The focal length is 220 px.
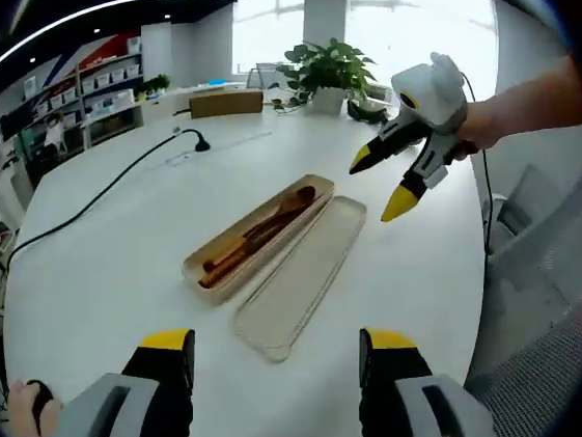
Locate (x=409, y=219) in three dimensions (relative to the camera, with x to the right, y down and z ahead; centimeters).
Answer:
(18.1, 0.0, 30.2)

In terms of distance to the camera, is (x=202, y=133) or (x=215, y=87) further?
(x=215, y=87)

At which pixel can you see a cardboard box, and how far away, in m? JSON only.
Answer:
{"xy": [228, 102], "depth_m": 0.770}

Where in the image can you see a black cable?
[88, 206]

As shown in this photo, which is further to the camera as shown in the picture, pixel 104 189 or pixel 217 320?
pixel 104 189

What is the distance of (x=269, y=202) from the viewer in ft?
0.880

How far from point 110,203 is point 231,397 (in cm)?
36.3

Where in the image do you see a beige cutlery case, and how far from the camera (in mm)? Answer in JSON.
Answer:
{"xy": [221, 273], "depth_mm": 195}

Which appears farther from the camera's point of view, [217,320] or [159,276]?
[159,276]

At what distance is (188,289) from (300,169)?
0.943 ft

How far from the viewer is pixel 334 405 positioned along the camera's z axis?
115 millimetres

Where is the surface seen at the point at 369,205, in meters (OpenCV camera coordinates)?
(0.121, -0.022, 0.323)

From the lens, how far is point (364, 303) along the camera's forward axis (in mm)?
189

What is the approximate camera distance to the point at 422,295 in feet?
0.642

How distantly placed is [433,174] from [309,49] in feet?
2.888

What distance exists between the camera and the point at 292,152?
46.9 centimetres

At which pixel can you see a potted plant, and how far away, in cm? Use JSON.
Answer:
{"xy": [325, 73], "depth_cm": 76.6}

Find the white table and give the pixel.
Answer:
(95, 280)

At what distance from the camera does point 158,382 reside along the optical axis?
0.051m

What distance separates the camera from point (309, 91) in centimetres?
78.9

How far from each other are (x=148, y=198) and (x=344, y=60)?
909 millimetres

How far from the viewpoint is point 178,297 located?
0.179 meters
